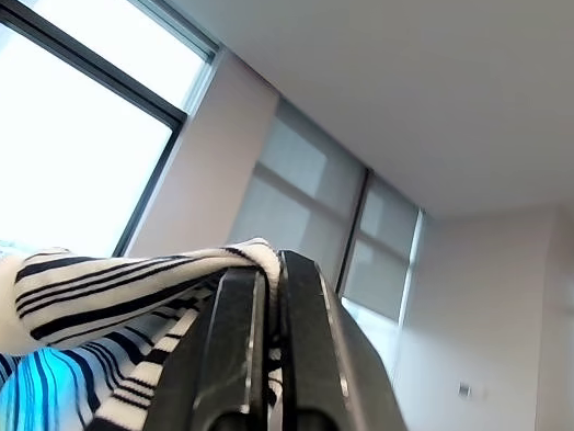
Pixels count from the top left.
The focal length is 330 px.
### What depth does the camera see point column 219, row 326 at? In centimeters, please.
6.2

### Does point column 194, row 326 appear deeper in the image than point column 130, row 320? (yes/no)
no

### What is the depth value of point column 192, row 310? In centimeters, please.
8.6

